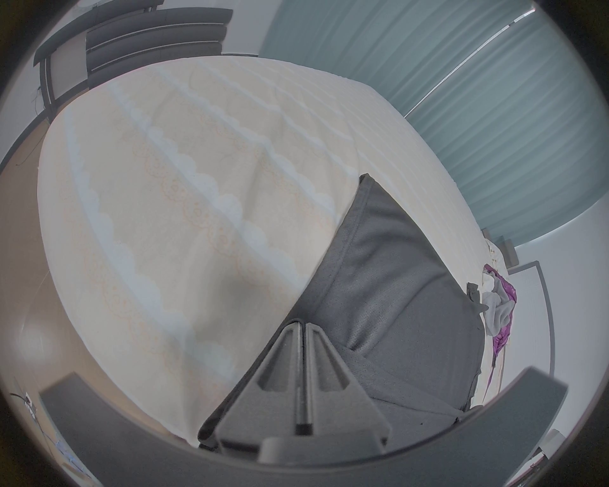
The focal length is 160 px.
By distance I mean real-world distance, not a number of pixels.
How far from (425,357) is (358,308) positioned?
141 mm

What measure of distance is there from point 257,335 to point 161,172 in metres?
0.139

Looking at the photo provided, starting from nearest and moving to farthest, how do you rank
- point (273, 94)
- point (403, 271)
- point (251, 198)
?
1. point (251, 198)
2. point (403, 271)
3. point (273, 94)

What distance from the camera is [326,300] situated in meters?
0.120

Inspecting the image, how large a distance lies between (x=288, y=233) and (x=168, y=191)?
0.097m

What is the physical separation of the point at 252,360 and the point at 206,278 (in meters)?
0.059

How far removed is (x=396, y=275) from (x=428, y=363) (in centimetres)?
13.5

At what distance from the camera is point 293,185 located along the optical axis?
0.148m

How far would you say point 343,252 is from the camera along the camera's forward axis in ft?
0.467

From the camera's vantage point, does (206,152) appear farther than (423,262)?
No

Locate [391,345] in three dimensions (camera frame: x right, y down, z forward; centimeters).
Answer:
(8.6, 9.9, 13.3)

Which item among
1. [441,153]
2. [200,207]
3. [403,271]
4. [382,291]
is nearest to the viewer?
[200,207]

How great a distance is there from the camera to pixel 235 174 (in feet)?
0.407

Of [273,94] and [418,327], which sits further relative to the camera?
[273,94]

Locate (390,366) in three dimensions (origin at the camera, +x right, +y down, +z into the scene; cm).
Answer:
(8.4, 11.9, 12.4)

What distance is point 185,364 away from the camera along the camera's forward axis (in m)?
0.070

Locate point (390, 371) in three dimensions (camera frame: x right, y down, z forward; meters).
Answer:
(0.084, 0.123, 0.123)

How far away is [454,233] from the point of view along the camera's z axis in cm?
36.4

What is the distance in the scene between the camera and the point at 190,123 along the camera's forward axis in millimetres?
121

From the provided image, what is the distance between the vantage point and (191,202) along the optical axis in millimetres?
101

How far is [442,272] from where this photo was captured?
230 mm

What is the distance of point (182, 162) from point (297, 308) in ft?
0.478

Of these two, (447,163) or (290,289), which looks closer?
(290,289)
